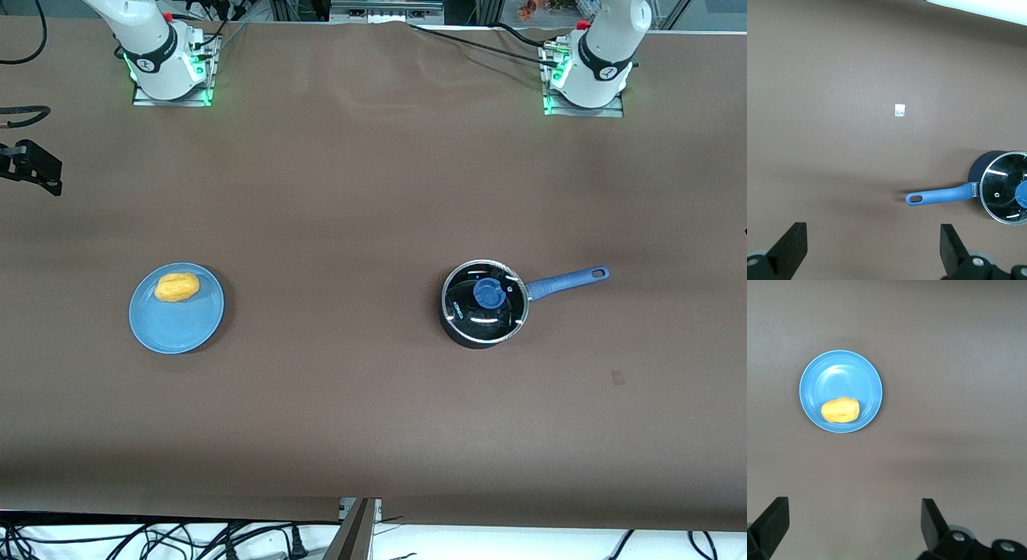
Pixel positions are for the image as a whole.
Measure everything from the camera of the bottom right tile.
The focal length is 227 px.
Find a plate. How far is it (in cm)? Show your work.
Position in the image: (842, 376)
Opposite edges: (799, 391), (882, 391)
Span in pixels = 882 - 799 = 83 px
True span ≈ 20.1 cm
Distance = focal length * true span / span in pixels = 227 * 20.1 / 83 = 55.0 cm
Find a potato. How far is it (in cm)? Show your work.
Position in the image: (840, 410)
Opposite edges: (821, 410), (859, 410)
Span in pixels = 859 - 821 = 38 px
True span ≈ 8.9 cm
Distance = focal length * true span / span in pixels = 227 * 8.9 / 38 = 53.2 cm
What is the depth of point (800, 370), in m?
0.55
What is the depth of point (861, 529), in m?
0.63
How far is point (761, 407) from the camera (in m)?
0.56
